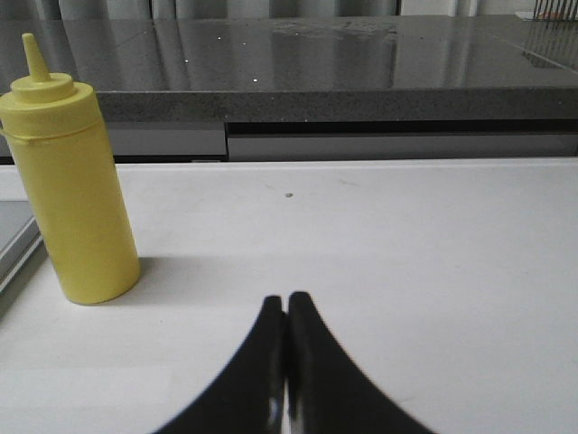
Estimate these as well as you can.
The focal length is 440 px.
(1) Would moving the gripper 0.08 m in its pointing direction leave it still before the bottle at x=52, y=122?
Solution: Yes.
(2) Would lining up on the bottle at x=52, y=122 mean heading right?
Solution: No.
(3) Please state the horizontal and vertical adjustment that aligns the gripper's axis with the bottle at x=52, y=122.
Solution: Left by 0.150 m, up by 0.022 m.
